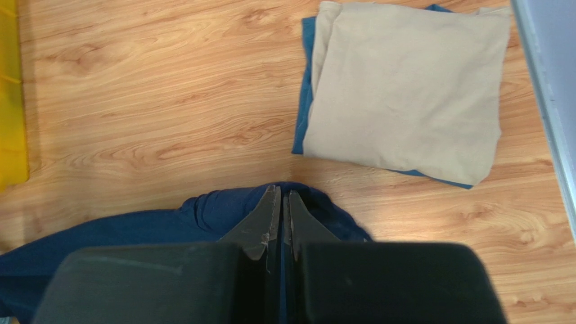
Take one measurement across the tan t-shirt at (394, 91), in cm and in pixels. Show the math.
Actual size ≈ 24.8 cm
Opposite edges: (302, 84), (499, 99)
Size in the image = √((499 − 302)² + (99 − 84)²) = 198 px
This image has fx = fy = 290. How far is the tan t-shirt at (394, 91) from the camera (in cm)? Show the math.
Distance from the camera = focal length × actual size ÷ size in the image = 290 × 24.8 ÷ 198 = 36.3 cm
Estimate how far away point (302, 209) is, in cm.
10.8
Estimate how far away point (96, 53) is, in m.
0.494
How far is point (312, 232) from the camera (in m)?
0.088
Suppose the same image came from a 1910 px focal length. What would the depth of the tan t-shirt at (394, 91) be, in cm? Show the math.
Distance from the camera = focal length × actual size ÷ size in the image = 1910 × 24.8 ÷ 198 = 239.2 cm
